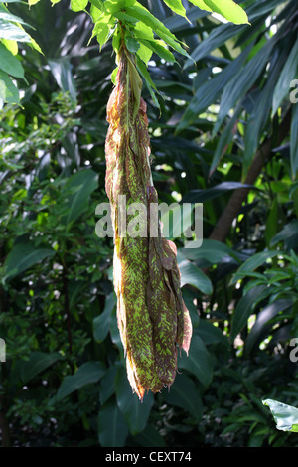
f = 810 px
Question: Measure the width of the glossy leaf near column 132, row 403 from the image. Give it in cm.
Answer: Roughly 7.5 centimetres.

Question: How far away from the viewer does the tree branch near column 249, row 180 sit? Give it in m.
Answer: Roughly 2.081 metres.

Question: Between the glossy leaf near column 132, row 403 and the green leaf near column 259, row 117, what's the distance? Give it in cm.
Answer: Roughly 68.2 centimetres.

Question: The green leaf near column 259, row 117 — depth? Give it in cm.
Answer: Roughly 179.5 centimetres.

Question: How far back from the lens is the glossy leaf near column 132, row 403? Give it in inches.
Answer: Roughly 67.9 inches.

